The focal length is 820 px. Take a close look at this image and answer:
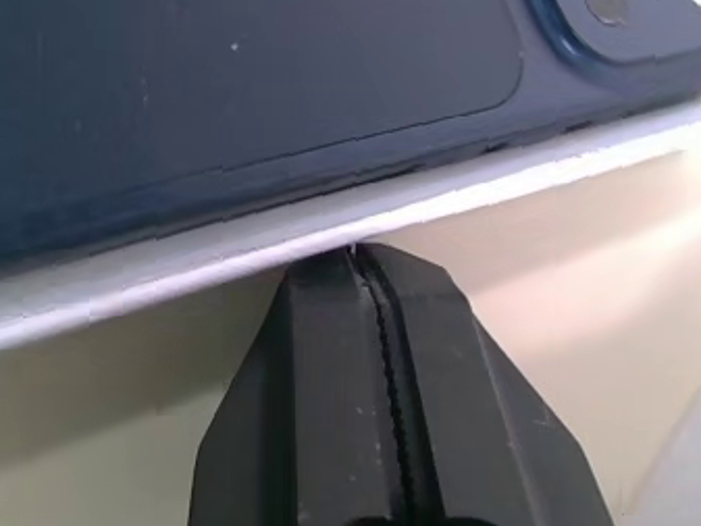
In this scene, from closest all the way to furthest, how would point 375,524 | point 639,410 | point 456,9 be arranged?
point 375,524 → point 456,9 → point 639,410

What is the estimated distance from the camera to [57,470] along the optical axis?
0.09 meters

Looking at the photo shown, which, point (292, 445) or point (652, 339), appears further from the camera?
point (652, 339)

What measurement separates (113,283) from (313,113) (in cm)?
2.6

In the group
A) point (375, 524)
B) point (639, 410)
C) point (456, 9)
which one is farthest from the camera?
point (639, 410)

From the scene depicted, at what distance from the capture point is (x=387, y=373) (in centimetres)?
7.4

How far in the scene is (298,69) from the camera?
0.08m

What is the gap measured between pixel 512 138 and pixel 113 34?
1.84 inches

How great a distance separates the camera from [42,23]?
70mm

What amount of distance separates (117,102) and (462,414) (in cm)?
4.0

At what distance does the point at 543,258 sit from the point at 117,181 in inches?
3.07

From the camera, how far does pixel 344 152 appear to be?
0.269ft

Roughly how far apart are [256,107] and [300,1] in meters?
0.01

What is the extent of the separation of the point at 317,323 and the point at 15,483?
0.04 metres

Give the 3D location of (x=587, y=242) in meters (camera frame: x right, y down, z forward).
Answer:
(0.038, -0.004, 0.136)

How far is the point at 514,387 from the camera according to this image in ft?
0.24

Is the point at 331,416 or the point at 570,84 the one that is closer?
the point at 331,416

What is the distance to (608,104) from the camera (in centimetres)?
10.4

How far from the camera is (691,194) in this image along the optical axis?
0.16 meters

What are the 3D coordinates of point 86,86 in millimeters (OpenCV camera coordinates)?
(-24, -16, 71)

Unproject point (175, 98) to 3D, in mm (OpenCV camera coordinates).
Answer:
(-16, -15, 75)

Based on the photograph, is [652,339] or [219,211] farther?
[652,339]

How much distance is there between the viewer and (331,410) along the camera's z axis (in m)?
0.07
